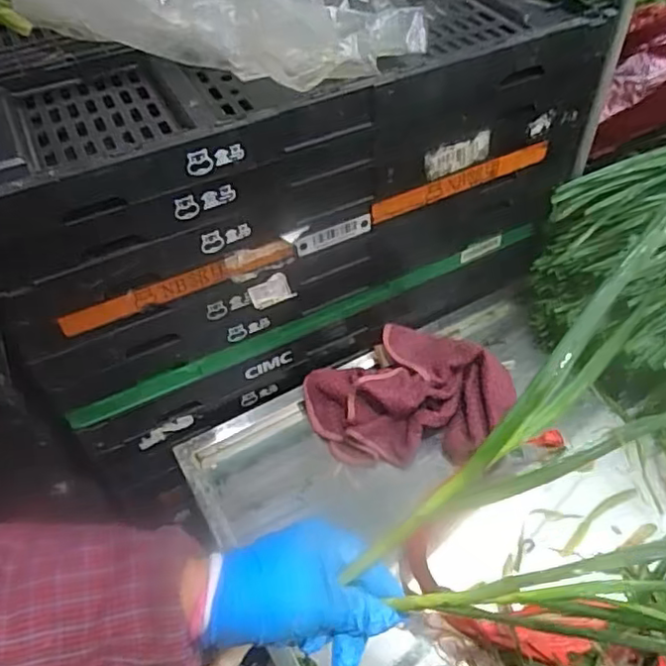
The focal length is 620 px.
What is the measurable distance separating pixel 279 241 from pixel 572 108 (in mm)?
321

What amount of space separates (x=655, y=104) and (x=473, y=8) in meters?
0.419

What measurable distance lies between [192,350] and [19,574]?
29.1 cm

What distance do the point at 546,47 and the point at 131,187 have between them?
0.371m

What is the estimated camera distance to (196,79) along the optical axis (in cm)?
55.6

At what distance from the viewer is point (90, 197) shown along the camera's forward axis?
466mm

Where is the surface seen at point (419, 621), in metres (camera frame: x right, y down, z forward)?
(0.079, 0.263, 0.557)

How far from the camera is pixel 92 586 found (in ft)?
1.180

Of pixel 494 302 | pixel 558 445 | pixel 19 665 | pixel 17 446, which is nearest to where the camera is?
pixel 19 665

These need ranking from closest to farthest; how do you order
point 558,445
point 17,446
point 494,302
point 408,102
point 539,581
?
point 539,581 < point 408,102 < point 17,446 < point 558,445 < point 494,302

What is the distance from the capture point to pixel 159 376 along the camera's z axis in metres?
0.625

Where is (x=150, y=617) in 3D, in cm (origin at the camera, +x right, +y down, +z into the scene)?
(-10.4, 16.2, 34.8)

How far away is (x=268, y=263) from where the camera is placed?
58.5 cm

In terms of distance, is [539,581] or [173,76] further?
[173,76]

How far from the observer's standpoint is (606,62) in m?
0.594

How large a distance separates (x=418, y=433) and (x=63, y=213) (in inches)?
15.66

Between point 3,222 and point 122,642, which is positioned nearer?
point 122,642

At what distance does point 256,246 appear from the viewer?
1.854ft

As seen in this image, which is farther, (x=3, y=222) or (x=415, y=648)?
(x=415, y=648)

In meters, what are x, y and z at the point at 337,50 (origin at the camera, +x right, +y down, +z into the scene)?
(0.004, -0.226, 0.504)

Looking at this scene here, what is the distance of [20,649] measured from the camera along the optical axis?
340 mm

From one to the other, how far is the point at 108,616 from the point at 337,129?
1.287 feet

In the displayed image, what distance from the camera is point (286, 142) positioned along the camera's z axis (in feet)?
1.653
